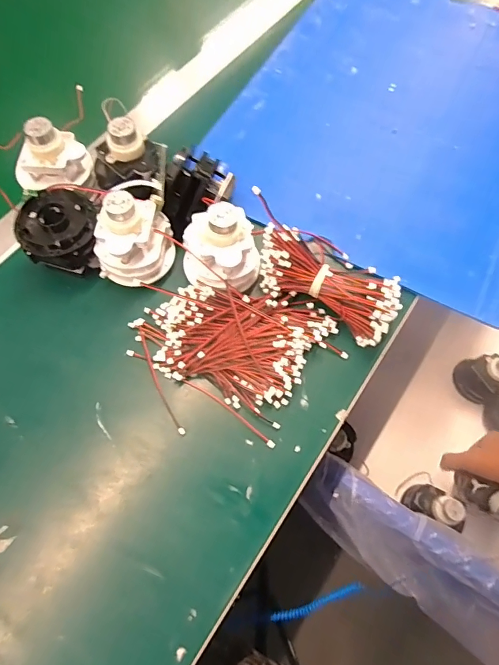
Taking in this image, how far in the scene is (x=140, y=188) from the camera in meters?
0.364

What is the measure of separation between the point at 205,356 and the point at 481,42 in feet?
1.866

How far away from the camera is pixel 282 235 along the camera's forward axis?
363mm

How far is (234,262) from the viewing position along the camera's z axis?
0.341 metres

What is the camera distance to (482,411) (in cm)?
64.9

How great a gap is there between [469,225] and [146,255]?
0.333m

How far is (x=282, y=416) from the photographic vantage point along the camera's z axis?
34.9 cm

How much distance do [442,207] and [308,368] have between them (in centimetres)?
23.7

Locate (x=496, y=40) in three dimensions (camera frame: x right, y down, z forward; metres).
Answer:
(0.323, -0.387, 0.570)

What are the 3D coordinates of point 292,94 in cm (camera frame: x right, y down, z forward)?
(5.0, -28.7, 50.3)

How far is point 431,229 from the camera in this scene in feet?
1.444

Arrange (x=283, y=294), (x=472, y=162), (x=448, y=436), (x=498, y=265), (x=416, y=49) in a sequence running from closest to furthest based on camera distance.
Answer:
(x=283, y=294) < (x=498, y=265) < (x=472, y=162) < (x=416, y=49) < (x=448, y=436)

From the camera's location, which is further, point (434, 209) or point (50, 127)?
point (434, 209)

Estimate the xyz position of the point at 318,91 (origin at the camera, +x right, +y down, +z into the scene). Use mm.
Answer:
(82, -293, 509)

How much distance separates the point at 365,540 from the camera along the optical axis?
1.661ft

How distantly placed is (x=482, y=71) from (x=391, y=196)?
25.6 cm

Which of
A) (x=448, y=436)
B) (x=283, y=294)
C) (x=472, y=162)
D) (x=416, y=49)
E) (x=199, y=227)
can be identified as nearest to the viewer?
(x=199, y=227)

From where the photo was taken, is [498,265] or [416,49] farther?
[416,49]

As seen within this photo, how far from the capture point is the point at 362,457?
60.8cm

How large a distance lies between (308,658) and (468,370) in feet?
2.314

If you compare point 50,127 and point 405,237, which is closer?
point 50,127

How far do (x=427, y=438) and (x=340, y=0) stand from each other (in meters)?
0.642

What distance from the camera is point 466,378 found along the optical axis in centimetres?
66.4
